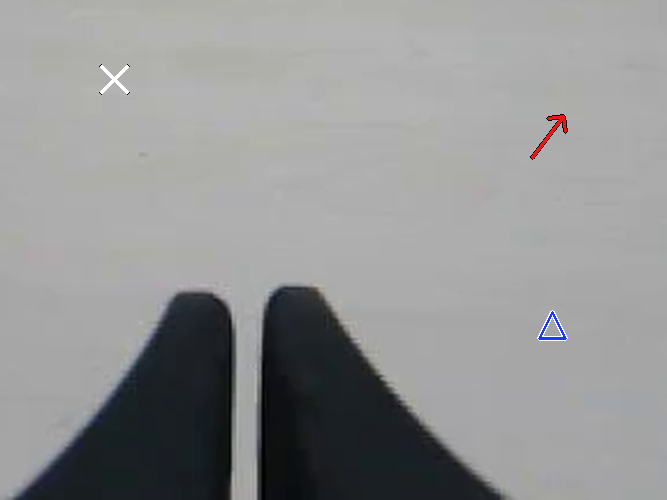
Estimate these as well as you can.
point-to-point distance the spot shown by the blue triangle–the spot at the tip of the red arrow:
5 in
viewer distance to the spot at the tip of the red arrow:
19 in
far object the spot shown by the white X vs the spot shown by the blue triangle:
The spot shown by the white X
